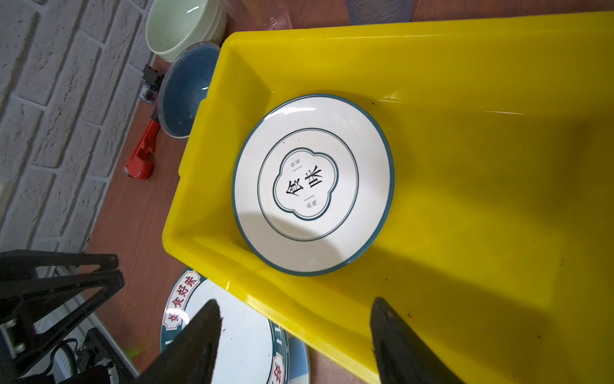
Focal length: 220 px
Q: In photo terms, if a rope tied to the yellow plastic bin at column 487, row 98 is pulled leftwards, does the yellow plastic bin at column 487, row 98 move away from the centre or toward the centre?
A: Toward the centre.
Q: Would turning the camera to the left make the yellow plastic bin at column 487, row 98 drift toward the edge of the frame?
A: Yes.
